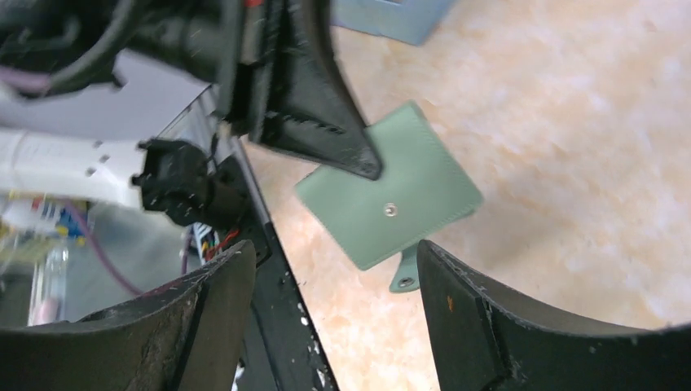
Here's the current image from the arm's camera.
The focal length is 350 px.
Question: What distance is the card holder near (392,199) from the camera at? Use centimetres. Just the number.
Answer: 22.6

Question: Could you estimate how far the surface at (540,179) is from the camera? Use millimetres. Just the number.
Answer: 324

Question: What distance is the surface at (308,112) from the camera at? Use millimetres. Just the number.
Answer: 220

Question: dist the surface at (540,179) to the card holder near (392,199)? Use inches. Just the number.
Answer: 7.1

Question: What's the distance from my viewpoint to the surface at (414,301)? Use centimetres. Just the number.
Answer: 34.3

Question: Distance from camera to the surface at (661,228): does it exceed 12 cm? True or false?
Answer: True.

